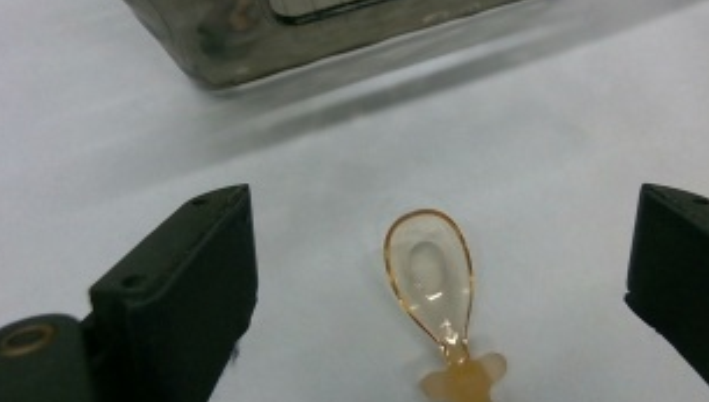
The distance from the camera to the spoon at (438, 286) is 17 cm.
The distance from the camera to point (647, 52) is 18 cm.
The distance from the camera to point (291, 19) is 15 cm.
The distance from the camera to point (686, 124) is 17 cm.
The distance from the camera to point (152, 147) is 18 cm.
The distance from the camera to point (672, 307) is 8 cm.
